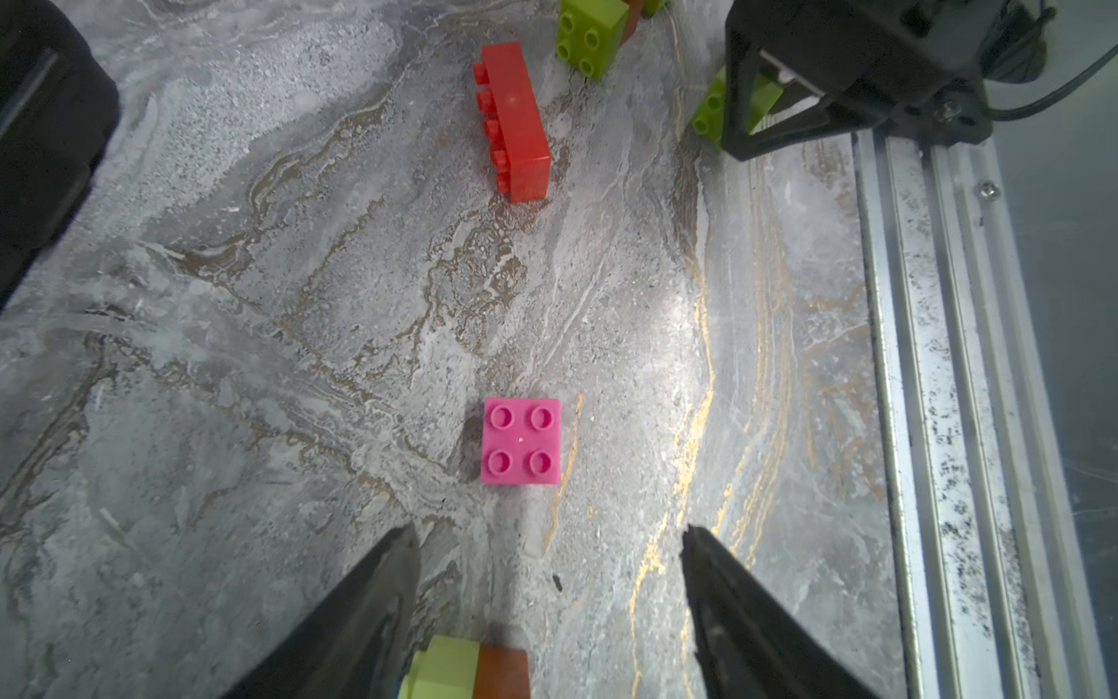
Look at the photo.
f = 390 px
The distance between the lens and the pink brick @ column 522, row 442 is 154 mm.
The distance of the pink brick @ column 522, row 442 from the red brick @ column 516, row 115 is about 133 mm.
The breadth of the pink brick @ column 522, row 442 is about 31 mm.
